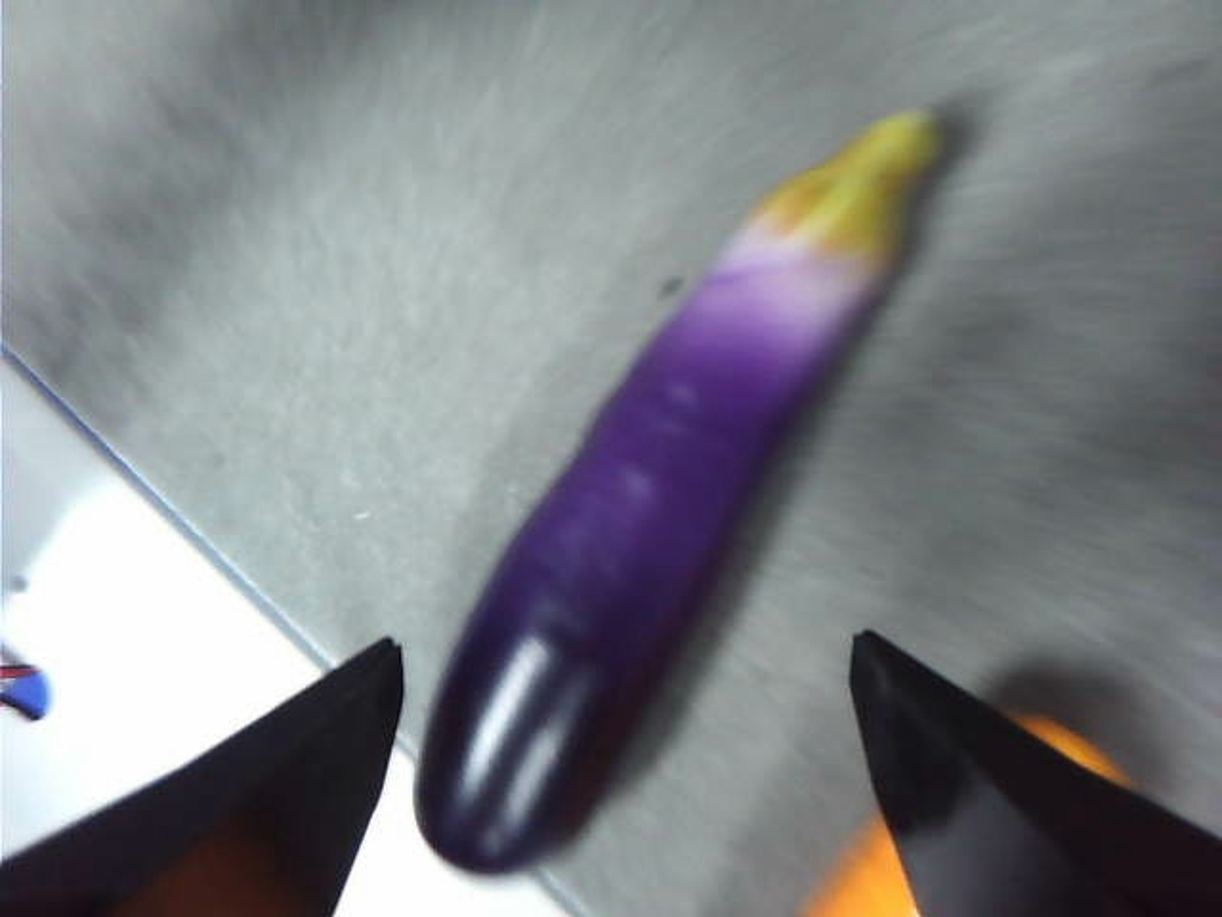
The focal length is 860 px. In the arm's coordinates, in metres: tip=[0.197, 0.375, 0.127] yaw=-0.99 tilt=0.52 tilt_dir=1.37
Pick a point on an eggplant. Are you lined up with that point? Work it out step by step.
Eggplant: pixel (650, 518)
Spot straight below the gripper: (775, 572)
Error right in the picture ≈ -0.020 m
Error up in the picture ≈ 0.015 m
Picture right, in the arm's axes = (cos(yaw), sin(yaw)) = (cos(-0.99), sin(-0.99)) = (0.549, -0.836)
Picture up, in the arm's axes = (-sin(yaw), cos(yaw)) = (0.836, 0.549)
Move = error right · picture right + error up · picture up = -0.020 · (0.549, -0.836) + 0.015 · (0.836, 0.549) = (0.002, 0.025) m
Goal = tip + move = (0.197, 0.375) + (0.002, 0.025) = (0.199, 0.400) m
Length of the move = √(0.002² + 0.025²) = 0.025 m
Lined up (within 0.02 m)? 0.025 ≥ 0.02, so no
